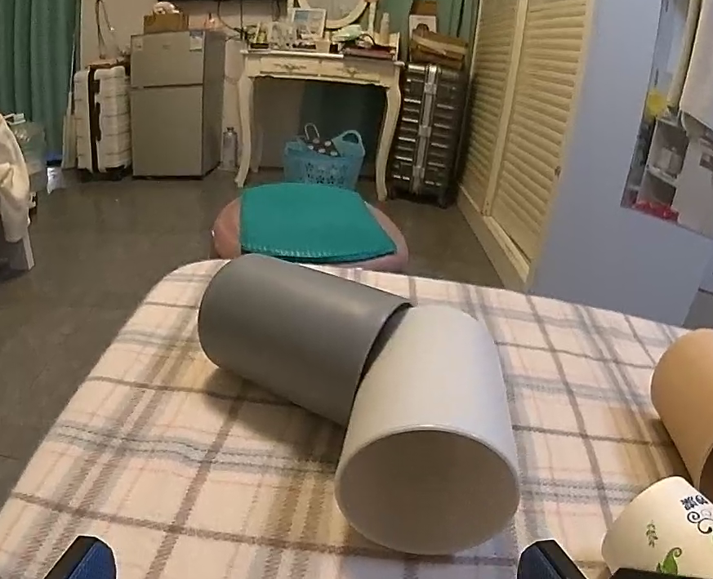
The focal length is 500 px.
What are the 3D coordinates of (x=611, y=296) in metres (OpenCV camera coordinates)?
(0.794, -0.013, 1.434)

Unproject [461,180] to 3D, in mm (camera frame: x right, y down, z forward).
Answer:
(546, -579, 2551)

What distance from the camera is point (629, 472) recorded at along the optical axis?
24.6cm

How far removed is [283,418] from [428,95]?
2262mm

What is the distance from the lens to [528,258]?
5.191 feet

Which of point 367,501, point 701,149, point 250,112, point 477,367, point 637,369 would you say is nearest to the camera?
point 367,501

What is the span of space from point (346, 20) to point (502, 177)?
121.6cm

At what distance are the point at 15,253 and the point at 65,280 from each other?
0.231 m

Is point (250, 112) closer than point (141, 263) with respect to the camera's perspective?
No

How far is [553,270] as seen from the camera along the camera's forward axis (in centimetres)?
141.0

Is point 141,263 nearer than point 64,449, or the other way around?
point 64,449

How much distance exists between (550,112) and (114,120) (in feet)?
6.773

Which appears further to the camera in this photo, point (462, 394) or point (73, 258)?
point (73, 258)

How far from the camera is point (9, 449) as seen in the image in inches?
31.26

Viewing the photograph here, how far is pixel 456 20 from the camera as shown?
2.433 m

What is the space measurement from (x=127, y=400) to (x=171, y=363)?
4.1 cm

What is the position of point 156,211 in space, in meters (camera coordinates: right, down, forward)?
(-0.849, -0.366, 2.051)

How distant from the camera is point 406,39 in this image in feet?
7.959

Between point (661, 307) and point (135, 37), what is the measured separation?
257.3 cm

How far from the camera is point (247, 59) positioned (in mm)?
2198

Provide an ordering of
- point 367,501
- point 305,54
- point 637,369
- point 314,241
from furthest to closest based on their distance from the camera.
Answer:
point 305,54, point 314,241, point 637,369, point 367,501

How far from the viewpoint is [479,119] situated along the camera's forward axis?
7.671ft

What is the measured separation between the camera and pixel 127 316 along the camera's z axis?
127.6cm
